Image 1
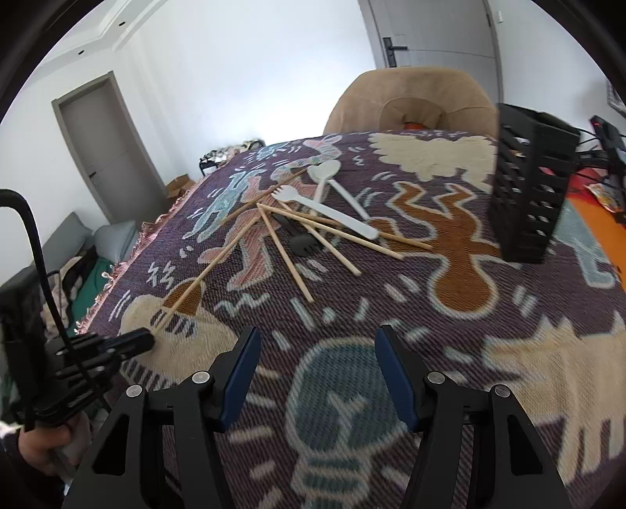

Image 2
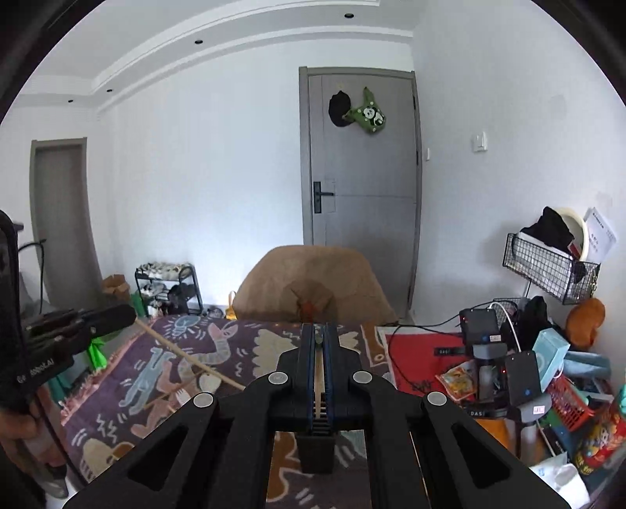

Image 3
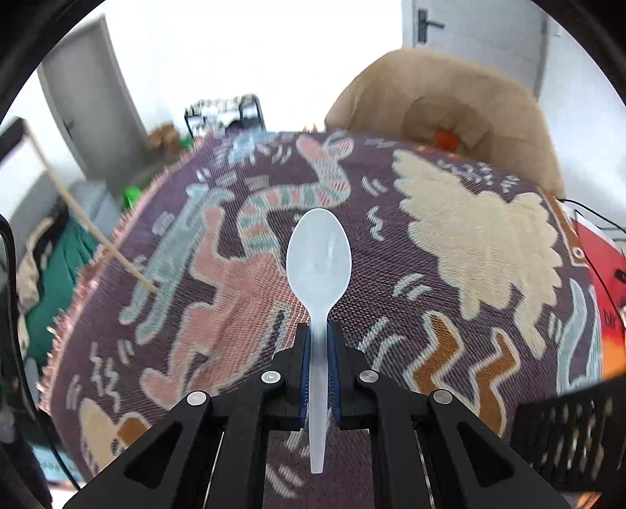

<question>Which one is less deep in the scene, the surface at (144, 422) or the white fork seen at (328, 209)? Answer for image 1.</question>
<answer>The surface at (144, 422)</answer>
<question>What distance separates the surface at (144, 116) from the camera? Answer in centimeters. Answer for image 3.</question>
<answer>Roughly 165.1 centimetres</answer>
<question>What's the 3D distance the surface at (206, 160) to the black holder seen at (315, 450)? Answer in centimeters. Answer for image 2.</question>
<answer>Roughly 202.3 centimetres</answer>
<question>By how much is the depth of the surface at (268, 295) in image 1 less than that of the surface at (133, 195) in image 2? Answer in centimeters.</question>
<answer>160.7 centimetres</answer>
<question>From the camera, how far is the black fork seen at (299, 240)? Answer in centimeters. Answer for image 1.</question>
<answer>Roughly 24.2 centimetres</answer>
